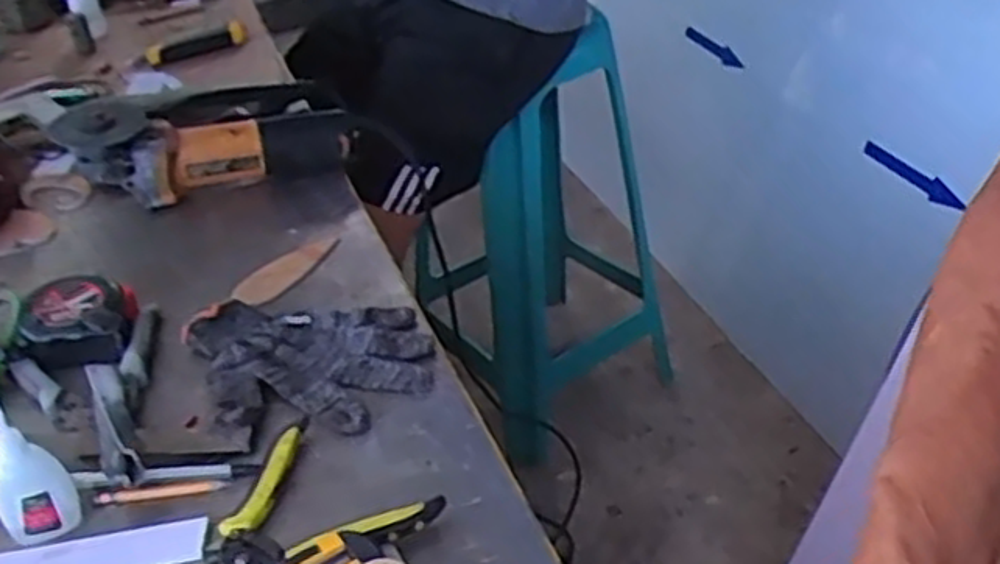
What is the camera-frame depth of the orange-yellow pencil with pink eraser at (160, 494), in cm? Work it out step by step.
Opposite edges: (93, 500), (227, 484)
Physical size across the line of sight ≈ 8.8 cm
Apparent size = √((227 − 93)² + (500 − 484)²) = 135 px
Focal length ≈ 1000 px
Depth = focal length × physical size / apparent size = 1000 × 8.8 / 135 = 65.2 cm
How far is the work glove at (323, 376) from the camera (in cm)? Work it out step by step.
Opposite edges: (183, 341), (434, 350)
Physical size across the line of sight ≈ 18.9 cm
Apparent size = √((434 − 183)² + (350 − 341)²) = 251 px
Depth = focal length × physical size / apparent size = 1000 × 18.9 / 251 = 75.3 cm
